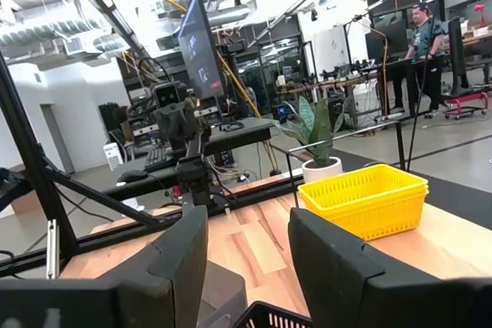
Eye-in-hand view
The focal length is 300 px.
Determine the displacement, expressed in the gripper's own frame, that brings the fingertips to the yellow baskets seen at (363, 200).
177 mm to the right; 131 mm down; 263 mm forward
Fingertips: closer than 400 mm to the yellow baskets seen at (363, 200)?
yes
